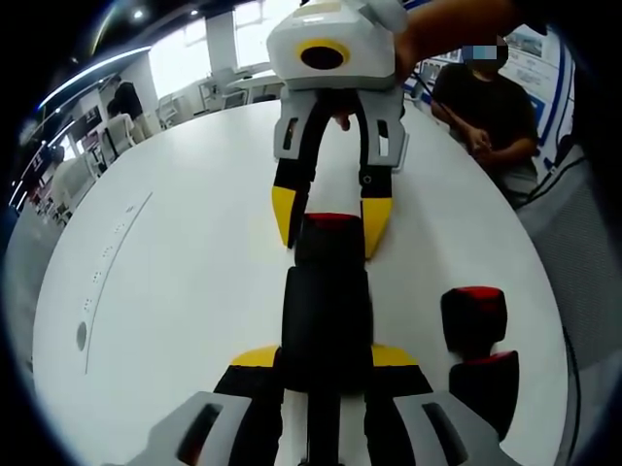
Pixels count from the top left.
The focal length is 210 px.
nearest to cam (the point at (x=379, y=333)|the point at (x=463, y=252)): The point at (x=379, y=333).
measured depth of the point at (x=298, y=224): 16.6 centimetres.
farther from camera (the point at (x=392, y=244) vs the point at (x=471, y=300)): The point at (x=392, y=244).
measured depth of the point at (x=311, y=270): 12.3 centimetres.
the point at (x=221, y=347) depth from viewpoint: 12.2 centimetres.
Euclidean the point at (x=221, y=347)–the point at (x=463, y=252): 22.1 centimetres.
